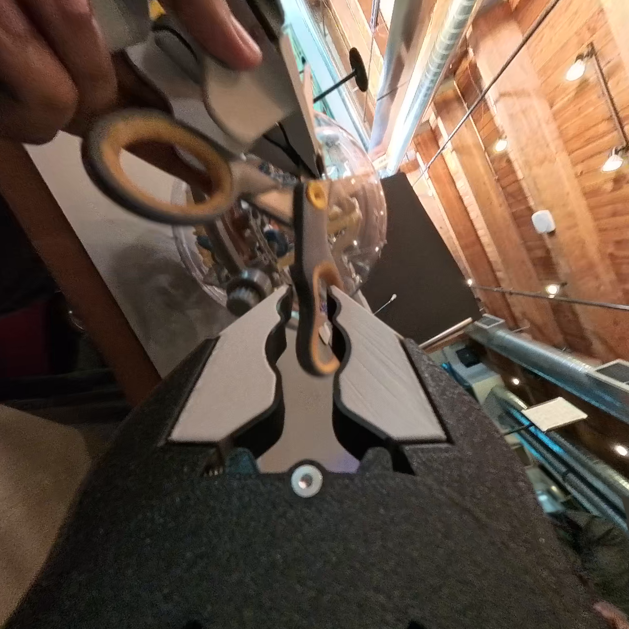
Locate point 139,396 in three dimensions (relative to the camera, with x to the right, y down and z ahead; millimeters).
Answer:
(-111, 52, 168)

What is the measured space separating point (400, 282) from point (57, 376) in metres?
0.655

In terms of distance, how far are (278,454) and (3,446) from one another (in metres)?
0.192

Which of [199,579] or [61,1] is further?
[61,1]

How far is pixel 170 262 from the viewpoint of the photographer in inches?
9.52

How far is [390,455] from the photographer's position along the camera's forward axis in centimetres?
6.1

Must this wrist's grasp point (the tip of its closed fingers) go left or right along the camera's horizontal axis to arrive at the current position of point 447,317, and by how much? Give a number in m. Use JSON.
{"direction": "right", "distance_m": 0.345}

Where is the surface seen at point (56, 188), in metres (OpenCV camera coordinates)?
(-0.163, -0.079, 0.166)

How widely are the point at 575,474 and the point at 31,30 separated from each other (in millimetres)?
7324

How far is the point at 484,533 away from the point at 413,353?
51 millimetres

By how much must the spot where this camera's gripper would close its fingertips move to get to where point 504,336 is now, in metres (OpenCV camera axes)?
(3.164, 0.388, 4.238)

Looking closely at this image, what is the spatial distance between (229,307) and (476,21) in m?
4.324

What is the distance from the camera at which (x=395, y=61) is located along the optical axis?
343.1 centimetres

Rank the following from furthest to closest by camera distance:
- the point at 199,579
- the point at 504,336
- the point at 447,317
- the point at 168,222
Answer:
the point at 504,336 > the point at 447,317 > the point at 168,222 > the point at 199,579

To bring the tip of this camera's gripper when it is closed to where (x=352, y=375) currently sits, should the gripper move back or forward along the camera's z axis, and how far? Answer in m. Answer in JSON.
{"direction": "back", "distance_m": 0.072}

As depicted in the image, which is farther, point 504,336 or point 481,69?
point 504,336

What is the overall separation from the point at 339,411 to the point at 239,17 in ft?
0.494

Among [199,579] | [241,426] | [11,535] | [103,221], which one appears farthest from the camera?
[103,221]

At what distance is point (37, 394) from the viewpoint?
276mm

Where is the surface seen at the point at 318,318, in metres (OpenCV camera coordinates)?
(0.002, 0.002, 0.134)

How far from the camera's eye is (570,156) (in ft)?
9.207

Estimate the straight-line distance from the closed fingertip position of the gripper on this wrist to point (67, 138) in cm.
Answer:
21.6

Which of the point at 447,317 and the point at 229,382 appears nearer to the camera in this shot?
the point at 229,382

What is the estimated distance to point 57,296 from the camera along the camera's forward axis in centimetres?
43.0

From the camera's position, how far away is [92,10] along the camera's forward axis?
3.54 inches

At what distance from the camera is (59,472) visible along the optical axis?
0.529ft

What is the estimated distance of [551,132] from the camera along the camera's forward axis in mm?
2796
